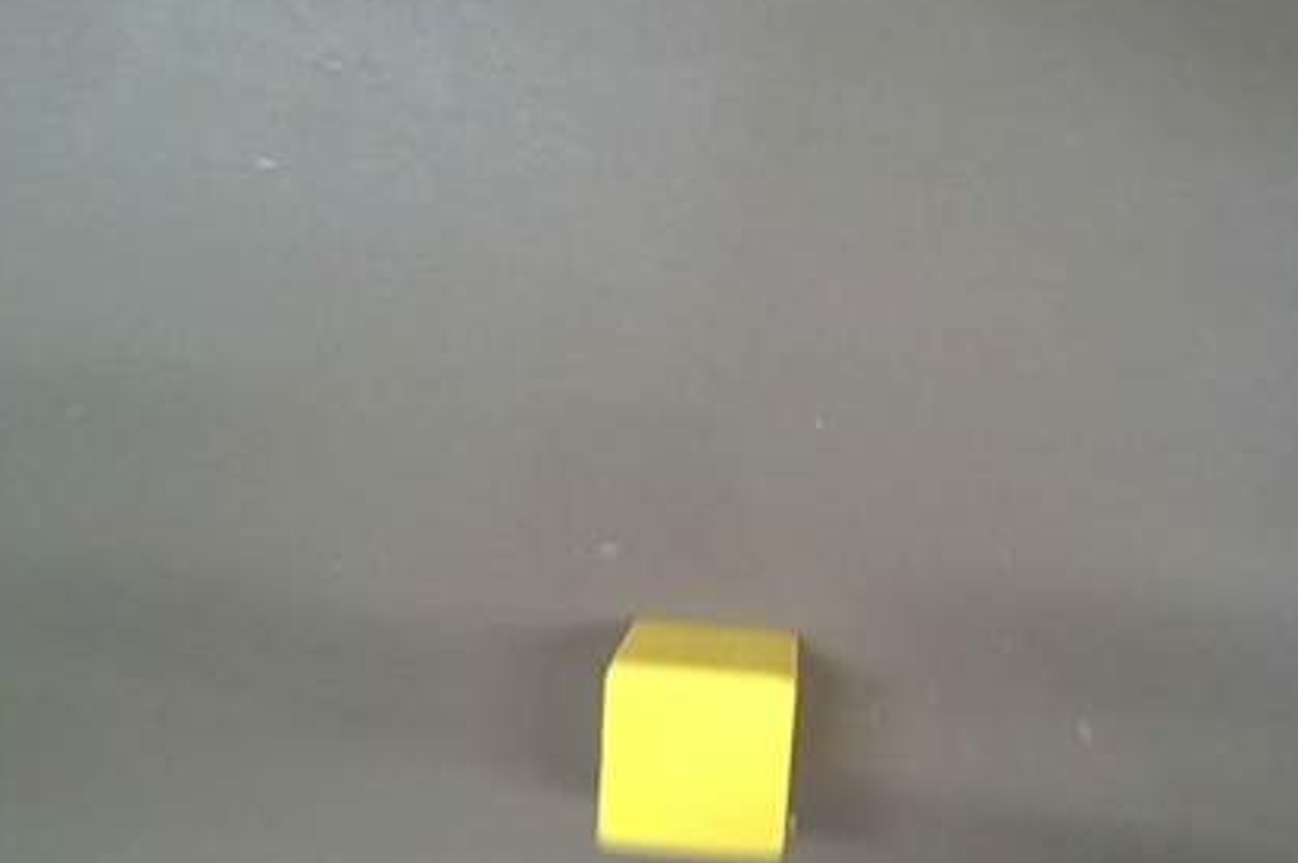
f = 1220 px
the block width across: 5.0cm.
